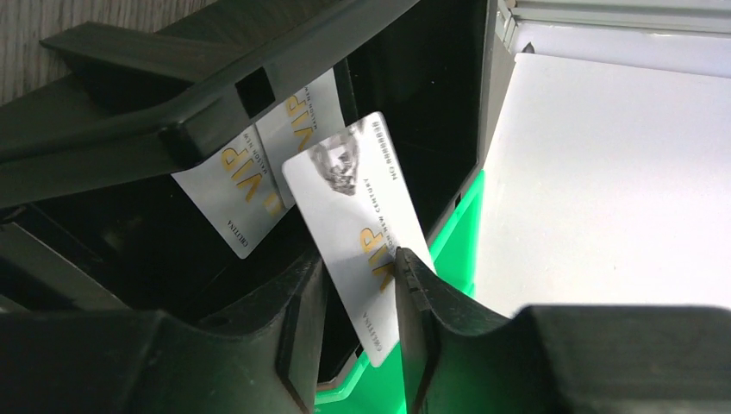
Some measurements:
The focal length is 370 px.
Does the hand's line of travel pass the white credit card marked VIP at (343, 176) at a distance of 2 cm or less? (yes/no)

No.

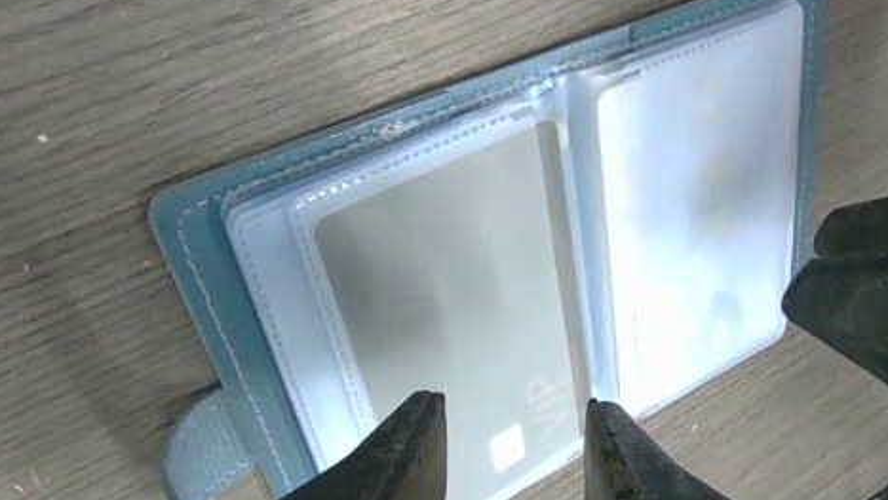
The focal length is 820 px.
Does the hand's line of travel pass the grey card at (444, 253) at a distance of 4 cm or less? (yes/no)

Yes.

